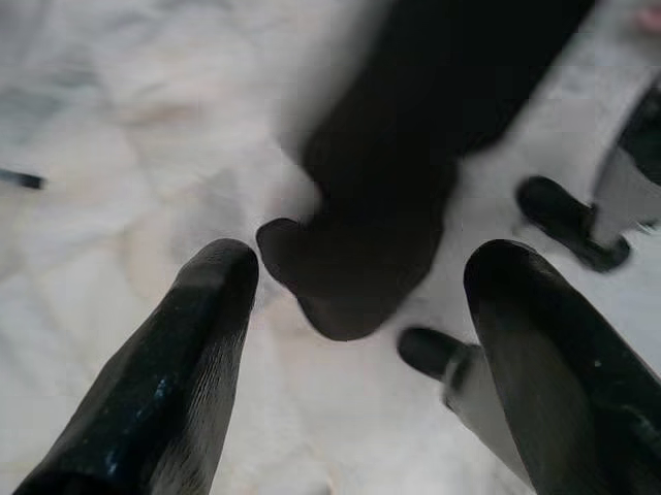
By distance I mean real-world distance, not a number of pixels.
distance from the spot at pixel (158, 192) to the spot at pixel (77, 203)? Round it.
=> 17 centimeters.
How far away from the viewer does the spot at pixel (394, 357) sit? Round it.
=> 61 centimeters.
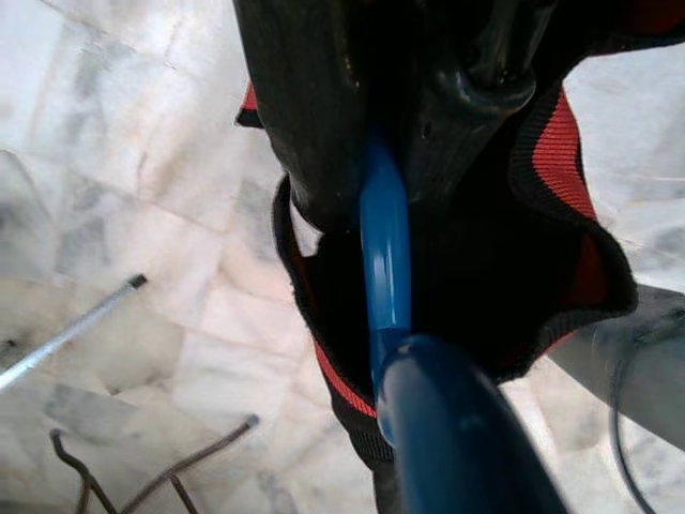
distance from the spot at pixel (147, 395) to the spot at pixel (41, 217)? Round it.
=> 50 centimeters.
How far away from the viewer does the spot at pixel (147, 395) sit? Round it.
=> 110 centimeters.
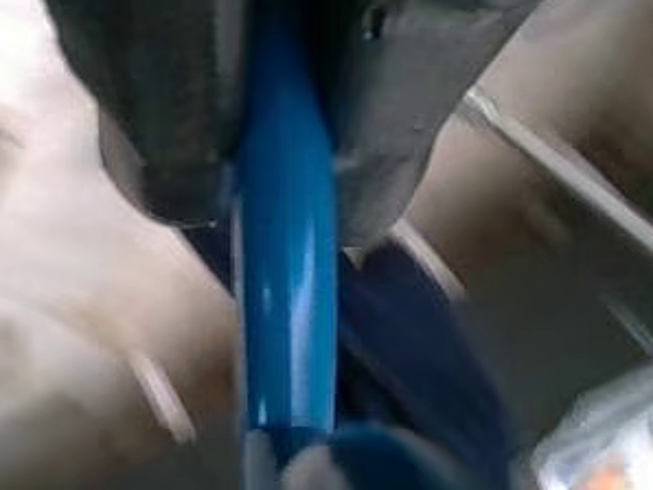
distance from the spot at pixel (266, 160) to the spot at pixel (130, 184)? Round it.
=> 2 centimeters.
How far away from the viewer does the spot at pixel (415, 16) sit? Round it.
=> 7 centimeters.
